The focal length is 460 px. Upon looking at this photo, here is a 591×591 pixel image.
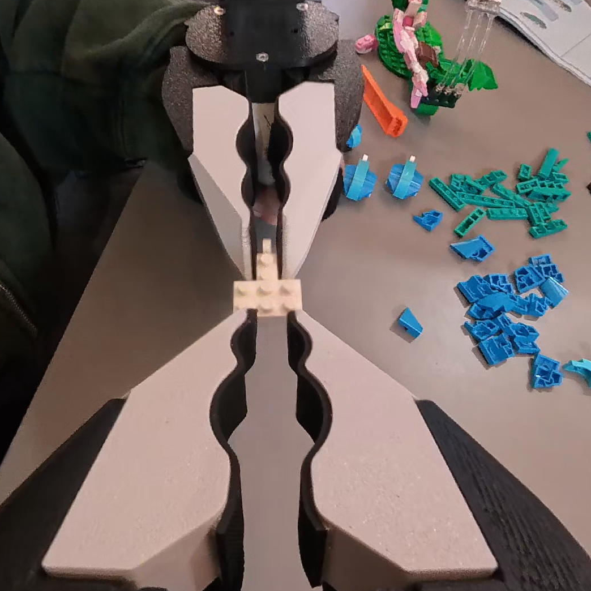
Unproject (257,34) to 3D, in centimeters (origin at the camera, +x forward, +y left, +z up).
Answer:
(23.4, 1.9, 12.0)

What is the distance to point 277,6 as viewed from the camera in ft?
0.81

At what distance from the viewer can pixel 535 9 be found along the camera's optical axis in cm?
53.1

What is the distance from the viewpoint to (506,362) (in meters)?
0.29

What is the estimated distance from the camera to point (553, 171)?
39.6 centimetres

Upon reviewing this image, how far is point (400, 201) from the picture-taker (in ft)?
1.16

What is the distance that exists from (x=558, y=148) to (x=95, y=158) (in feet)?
1.25

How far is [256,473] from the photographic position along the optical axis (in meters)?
0.23

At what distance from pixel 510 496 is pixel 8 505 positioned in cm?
8.2

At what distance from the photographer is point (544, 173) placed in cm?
39.1

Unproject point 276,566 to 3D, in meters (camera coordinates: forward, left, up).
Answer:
(0.203, 0.009, -0.131)

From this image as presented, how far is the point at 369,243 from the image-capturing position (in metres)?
0.33

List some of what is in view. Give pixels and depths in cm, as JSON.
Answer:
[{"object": "partly built flower model", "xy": [424, 46], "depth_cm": 36.6}, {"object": "white plate", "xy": [253, 294], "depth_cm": 16.2}, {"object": "open booklet", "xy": [553, 17], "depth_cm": 53.5}]
